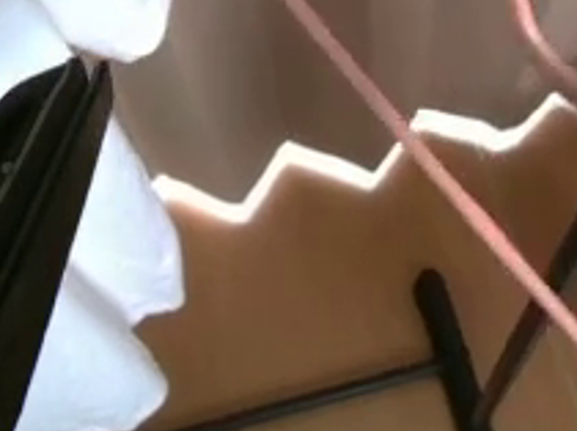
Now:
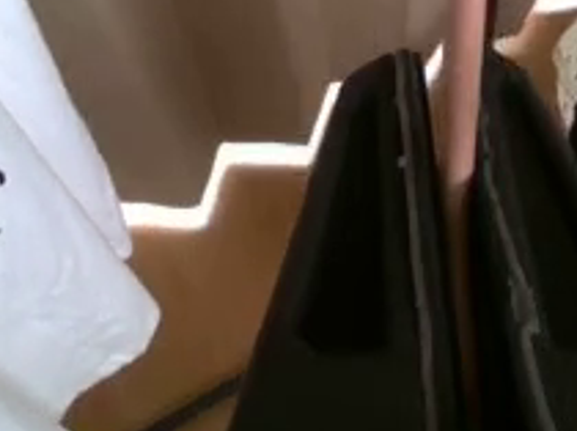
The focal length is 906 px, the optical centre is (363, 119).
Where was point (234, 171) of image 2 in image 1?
[293, 172]
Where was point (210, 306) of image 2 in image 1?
[228, 319]
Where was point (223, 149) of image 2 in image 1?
[284, 149]
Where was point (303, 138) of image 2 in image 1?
[375, 160]
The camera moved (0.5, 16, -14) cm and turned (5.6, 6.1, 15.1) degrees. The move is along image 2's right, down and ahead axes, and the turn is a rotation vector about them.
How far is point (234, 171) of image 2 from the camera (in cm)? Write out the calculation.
Same point in image 1: (293, 172)
Lens distortion: small
Corrected for the turn = (293, 172) rotated by (-5.6, -6.1, -15.1) degrees = (223, 292)
Parallax in y = 292 - 171 = 121 px
Pixels from centre = 292 - 119 = 173 px
Depth = (focal length * move down - pixels from centre * move ahead) / parallax = (906 * 16 - 173 * (-14)) / 121 = (14496 - (-2422)) / 121 = 16918 / 121 = 139.8 cm
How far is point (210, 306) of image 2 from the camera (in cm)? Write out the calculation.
Same point in image 1: (228, 319)
Lens distortion: small
Corrected for the turn = (228, 319) rotated by (-5.6, -6.1, -15.1) degrees = (195, 461)
Parallax in y = 461 - 306 = 155 px
Pixels from centre = 461 - 119 = 342 px
Depth = (focal length * move down - pixels from centre * move ahead) / parallax = (906 * 16 - 342 * (-14)) / 155 = (14496 - (-4788)) / 155 = 19284 / 155 = 124.4 cm
